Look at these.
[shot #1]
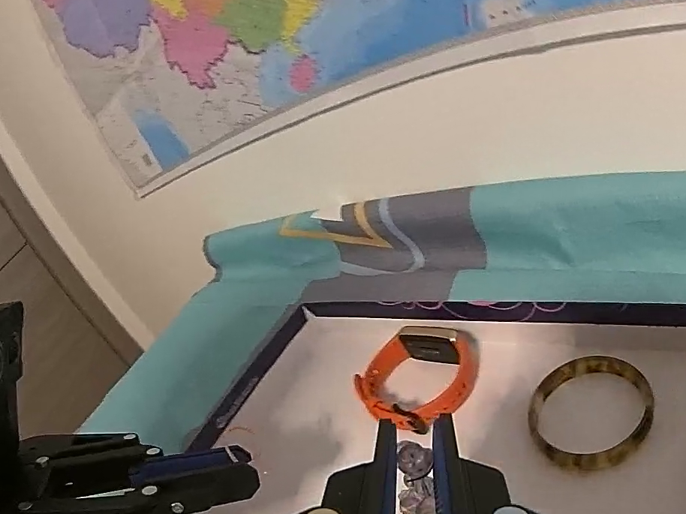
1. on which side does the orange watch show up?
Right.
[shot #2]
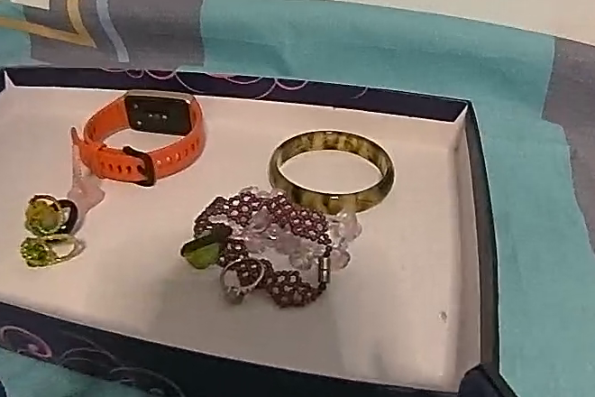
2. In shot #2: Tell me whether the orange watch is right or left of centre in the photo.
Left.
